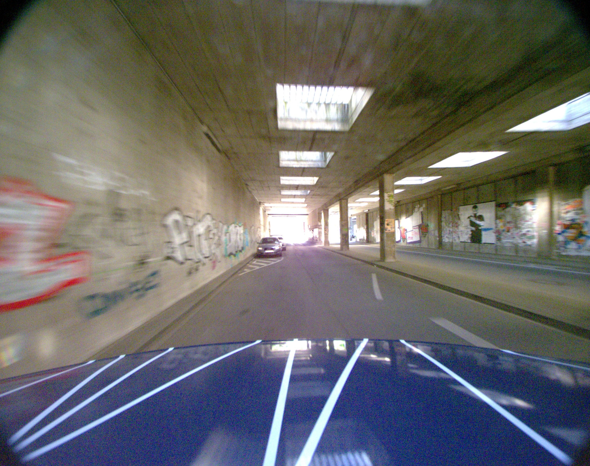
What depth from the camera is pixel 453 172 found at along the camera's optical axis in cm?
1150

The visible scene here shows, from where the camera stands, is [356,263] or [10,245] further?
[356,263]

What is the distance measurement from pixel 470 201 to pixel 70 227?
19.3 metres

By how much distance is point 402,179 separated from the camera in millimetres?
12696

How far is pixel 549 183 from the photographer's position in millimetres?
9984

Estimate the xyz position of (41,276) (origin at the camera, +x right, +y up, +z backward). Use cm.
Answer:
(-260, -42, -211)

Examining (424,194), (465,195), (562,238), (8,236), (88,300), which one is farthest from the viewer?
(424,194)

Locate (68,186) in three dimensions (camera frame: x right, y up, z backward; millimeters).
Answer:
(-2620, 562, -2381)

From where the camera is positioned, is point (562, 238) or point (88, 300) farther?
point (562, 238)

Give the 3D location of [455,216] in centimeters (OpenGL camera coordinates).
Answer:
(1211, 146, -1578)

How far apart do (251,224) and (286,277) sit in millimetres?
8776

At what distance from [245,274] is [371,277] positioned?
5.11 metres

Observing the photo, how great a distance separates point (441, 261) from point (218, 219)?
11761 mm

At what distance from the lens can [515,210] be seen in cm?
1168

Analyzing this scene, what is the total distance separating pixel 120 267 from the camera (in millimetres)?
3119

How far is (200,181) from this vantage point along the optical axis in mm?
6281

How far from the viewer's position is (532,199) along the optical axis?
35.7 ft

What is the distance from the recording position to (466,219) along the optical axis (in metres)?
14.9

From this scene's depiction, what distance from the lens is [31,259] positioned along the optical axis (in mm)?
2038

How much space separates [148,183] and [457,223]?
748 inches

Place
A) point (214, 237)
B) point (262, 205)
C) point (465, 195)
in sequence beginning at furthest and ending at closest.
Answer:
point (262, 205), point (465, 195), point (214, 237)

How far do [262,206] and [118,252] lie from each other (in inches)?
802

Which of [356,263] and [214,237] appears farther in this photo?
[356,263]
